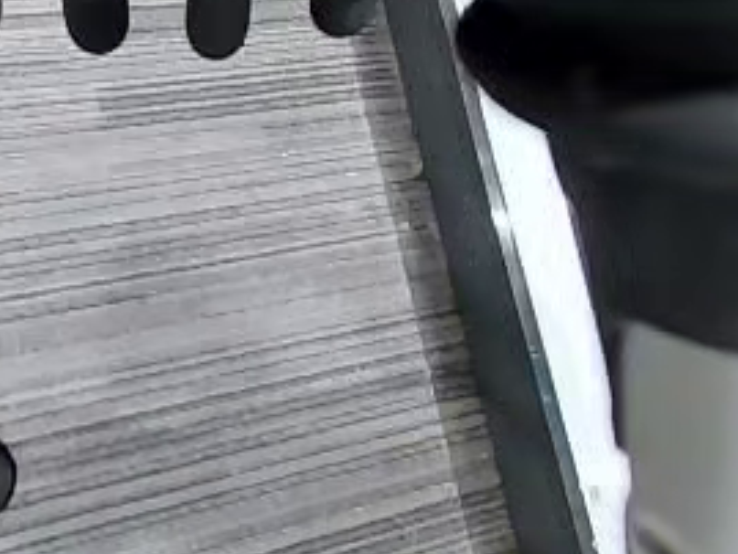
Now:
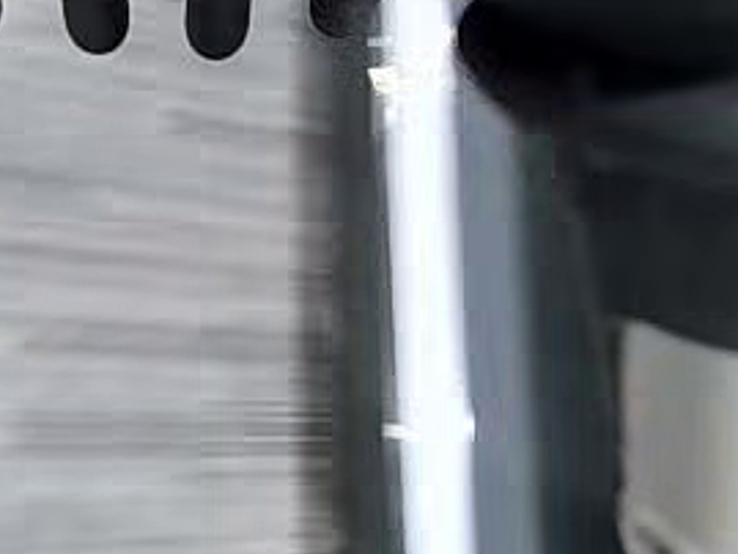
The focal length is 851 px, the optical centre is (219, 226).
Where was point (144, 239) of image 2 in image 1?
out of view
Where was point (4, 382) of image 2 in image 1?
[105, 64]
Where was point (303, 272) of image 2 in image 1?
out of view
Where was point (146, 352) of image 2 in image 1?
hidden
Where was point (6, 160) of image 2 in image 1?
out of view
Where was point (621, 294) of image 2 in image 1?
on the gripper
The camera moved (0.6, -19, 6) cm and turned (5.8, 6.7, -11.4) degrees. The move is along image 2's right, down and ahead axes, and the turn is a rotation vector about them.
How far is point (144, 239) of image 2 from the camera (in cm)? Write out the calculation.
Same point in image 1: out of view, so can't triangulate
Depth by eye ≈ 65.9 cm
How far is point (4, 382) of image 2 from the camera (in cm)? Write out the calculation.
Same point in image 1: (105, 64)
Lens distortion: small
With the camera's turn undone = (105, 64) rotated by (-5.8, -6.7, 11.4) degrees = (31, 120)
Disparity in y = 120 − 382 = -262 px
Pixels from centre = 120 − 226 = -106 px
Depth = (focal length × move down − pixels from centre × move ahead) ÷ disparity = (851 × (-19) − (-106) × 6) ÷ (-262) = (-16169 − (-636)) ÷ (-262) = -15533 ÷ (-262) = 59.3 cm
